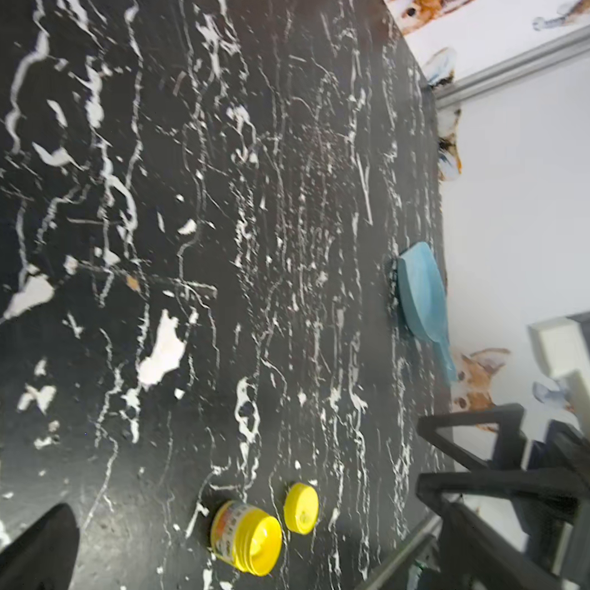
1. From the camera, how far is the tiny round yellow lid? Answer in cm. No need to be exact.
29
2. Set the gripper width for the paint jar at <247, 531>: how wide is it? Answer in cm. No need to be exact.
4
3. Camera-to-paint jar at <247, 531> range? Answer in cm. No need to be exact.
22
